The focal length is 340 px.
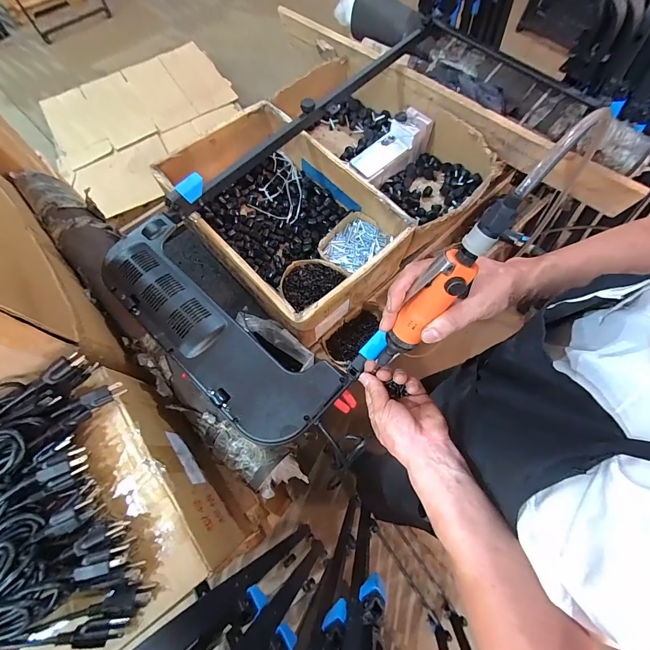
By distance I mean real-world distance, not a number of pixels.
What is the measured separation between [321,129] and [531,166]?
0.613 m

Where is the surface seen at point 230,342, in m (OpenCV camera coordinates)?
(-0.156, 0.029, 0.556)

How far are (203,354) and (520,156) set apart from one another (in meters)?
0.916

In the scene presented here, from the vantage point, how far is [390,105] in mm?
991

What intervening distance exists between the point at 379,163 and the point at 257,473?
33.90 inches

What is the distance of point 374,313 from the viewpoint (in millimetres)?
822

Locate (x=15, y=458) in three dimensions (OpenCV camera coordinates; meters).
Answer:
(-0.392, 0.169, 0.425)

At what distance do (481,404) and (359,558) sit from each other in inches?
22.00

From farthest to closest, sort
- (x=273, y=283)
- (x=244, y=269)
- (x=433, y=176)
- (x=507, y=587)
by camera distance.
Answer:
(x=433, y=176), (x=273, y=283), (x=244, y=269), (x=507, y=587)

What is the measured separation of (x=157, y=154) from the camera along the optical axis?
1810mm

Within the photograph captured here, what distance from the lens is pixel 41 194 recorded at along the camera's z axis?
72.2 cm

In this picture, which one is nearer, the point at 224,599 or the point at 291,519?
the point at 224,599

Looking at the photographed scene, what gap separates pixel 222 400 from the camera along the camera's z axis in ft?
1.691

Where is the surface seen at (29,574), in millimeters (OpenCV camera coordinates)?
(-337, 285, 382)

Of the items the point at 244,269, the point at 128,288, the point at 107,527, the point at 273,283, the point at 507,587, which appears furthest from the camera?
the point at 273,283

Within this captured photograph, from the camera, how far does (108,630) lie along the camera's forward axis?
1.272 ft

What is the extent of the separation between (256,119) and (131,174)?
4.017 feet

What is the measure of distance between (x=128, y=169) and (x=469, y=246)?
6.405 feet

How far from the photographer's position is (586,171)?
0.771 metres

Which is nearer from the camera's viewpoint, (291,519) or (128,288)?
(128,288)

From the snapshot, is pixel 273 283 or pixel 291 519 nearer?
pixel 273 283

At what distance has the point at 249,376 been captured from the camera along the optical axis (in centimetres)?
53.2

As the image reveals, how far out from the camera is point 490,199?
3.301ft
